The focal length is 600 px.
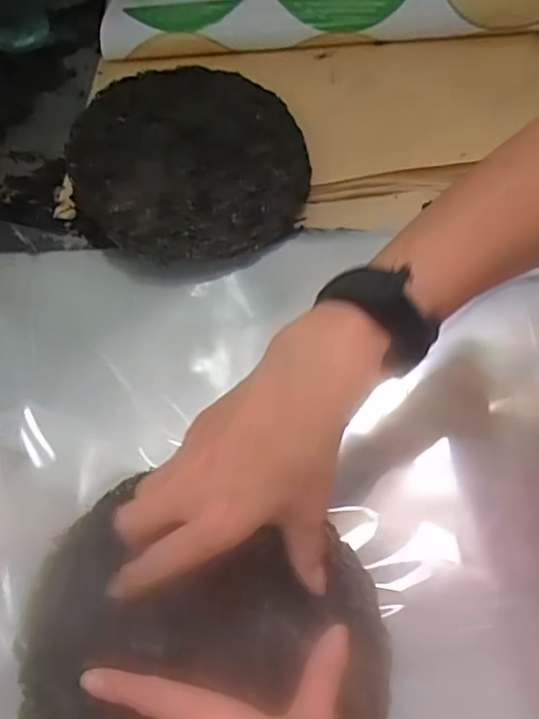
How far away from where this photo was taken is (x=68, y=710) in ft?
1.022

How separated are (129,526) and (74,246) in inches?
12.86

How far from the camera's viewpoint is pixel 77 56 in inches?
26.10

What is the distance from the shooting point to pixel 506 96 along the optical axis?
59.8cm

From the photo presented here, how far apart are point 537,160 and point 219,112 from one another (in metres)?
0.350

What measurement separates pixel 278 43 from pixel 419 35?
0.142 m

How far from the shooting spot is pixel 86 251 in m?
0.545

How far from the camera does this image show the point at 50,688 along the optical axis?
0.315 meters

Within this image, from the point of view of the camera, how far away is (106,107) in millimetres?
548

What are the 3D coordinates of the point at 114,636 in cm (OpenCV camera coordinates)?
(-8.7, 15.7, 32.8)

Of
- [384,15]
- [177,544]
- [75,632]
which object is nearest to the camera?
[177,544]

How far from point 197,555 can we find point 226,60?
20.73 inches

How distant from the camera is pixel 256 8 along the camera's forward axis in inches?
24.08

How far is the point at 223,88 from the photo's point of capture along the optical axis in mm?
571

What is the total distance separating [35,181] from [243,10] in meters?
0.265

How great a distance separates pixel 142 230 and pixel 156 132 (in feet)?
0.346

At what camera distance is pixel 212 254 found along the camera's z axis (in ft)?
1.646

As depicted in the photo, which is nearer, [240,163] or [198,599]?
[198,599]

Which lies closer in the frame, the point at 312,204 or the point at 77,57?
the point at 312,204

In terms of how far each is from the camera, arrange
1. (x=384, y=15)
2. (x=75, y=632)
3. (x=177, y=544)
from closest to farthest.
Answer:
1. (x=177, y=544)
2. (x=75, y=632)
3. (x=384, y=15)

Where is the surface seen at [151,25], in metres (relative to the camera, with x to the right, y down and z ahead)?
(-0.118, -0.334, 0.626)

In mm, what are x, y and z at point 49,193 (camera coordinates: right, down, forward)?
(-209, -156, 583)

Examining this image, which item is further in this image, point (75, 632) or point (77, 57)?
point (77, 57)
